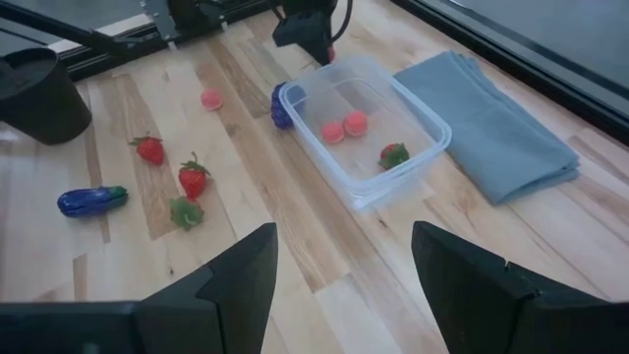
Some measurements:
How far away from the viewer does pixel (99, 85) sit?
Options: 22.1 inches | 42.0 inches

22.1 inches

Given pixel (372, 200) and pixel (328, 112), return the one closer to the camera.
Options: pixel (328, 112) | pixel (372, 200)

pixel (372, 200)

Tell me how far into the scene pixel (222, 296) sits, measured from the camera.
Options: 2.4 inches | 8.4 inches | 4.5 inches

2.4 inches

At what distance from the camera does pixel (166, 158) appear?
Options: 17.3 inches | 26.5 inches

17.3 inches

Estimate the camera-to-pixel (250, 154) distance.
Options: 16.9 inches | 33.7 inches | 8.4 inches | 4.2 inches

16.9 inches

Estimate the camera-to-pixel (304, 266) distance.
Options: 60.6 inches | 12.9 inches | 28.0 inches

12.9 inches

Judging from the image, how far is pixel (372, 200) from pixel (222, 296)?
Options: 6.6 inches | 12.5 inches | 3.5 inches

12.5 inches

